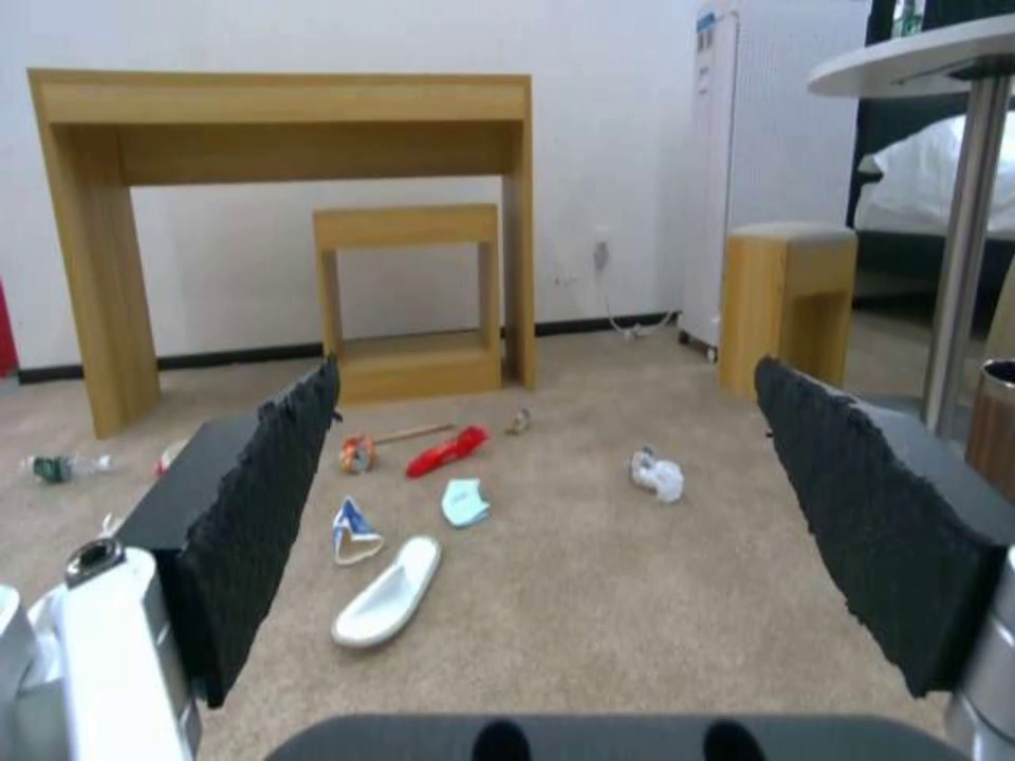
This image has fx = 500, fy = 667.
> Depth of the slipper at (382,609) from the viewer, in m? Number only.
0.813
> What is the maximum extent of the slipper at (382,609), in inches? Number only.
8.9
